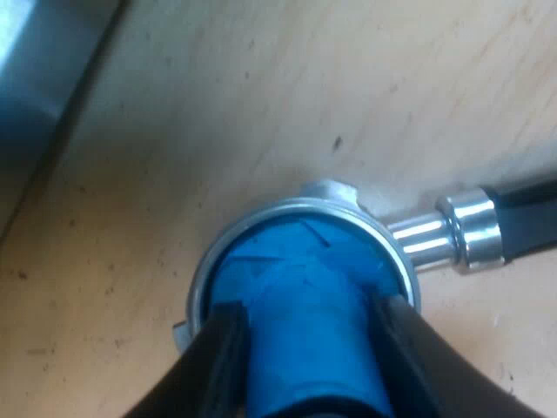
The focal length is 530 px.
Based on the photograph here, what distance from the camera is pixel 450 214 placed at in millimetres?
155

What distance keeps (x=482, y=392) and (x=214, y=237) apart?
0.338 ft

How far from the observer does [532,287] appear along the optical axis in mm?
173

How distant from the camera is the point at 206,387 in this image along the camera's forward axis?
0.268 ft

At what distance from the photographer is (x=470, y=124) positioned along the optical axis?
0.551 feet

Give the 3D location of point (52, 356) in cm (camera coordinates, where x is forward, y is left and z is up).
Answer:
(16.4, 7.2, -4.1)

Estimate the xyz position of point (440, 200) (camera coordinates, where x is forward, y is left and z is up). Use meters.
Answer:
(0.164, -0.048, 0.007)

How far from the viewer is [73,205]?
0.528 feet

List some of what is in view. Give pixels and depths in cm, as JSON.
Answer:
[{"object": "blue cylindrical tamper", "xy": [296, 257], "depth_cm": 11.6}, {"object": "pale wooden desk", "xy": [261, 104], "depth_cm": 16.3}]

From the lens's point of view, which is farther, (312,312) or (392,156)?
(392,156)

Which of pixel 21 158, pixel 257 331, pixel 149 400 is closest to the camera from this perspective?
pixel 149 400

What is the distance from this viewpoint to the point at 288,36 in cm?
16.2

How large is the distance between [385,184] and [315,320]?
0.274 ft

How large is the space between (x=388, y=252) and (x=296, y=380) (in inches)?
2.11

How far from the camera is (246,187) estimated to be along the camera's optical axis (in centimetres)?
16.4

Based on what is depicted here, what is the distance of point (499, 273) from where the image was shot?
172 millimetres

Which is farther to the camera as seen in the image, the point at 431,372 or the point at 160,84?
the point at 160,84

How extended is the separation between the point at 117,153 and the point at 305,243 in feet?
0.242
